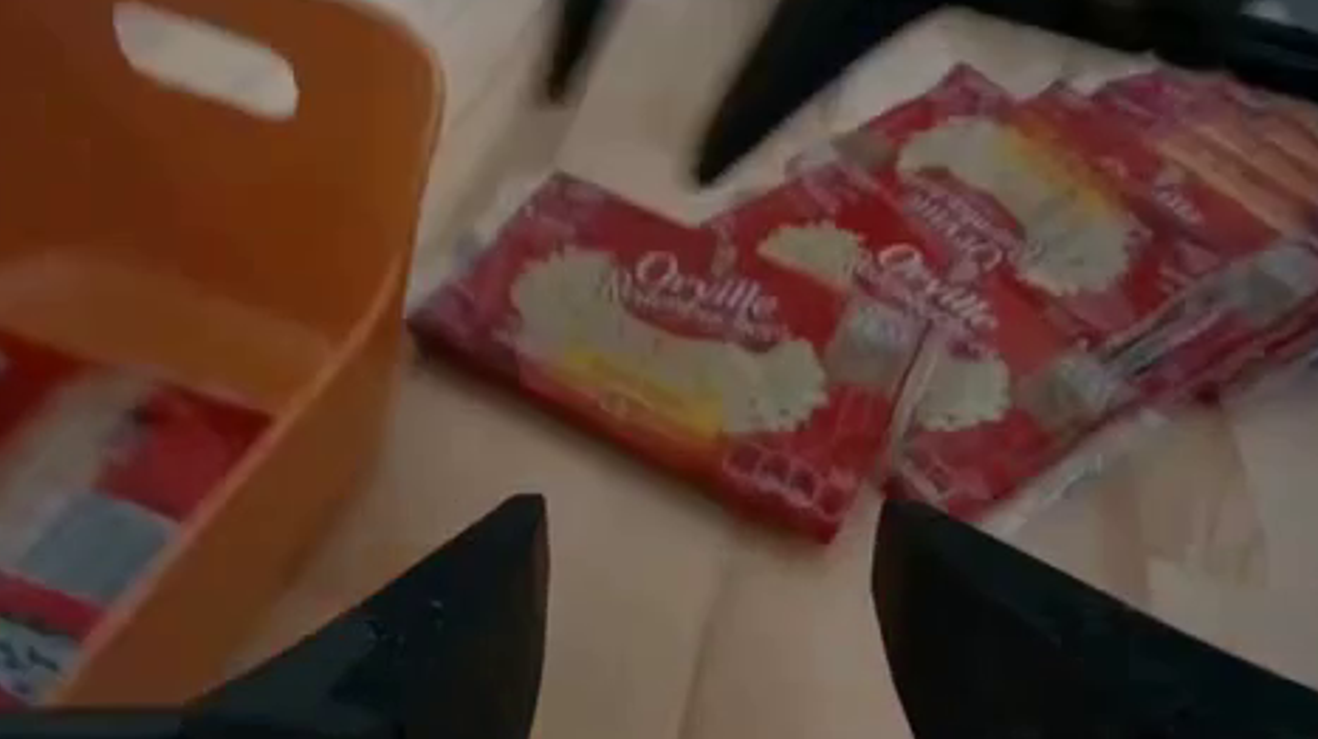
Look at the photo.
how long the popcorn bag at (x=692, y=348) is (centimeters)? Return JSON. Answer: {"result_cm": 15.7}
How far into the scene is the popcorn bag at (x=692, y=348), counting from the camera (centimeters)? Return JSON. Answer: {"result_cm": 31.1}
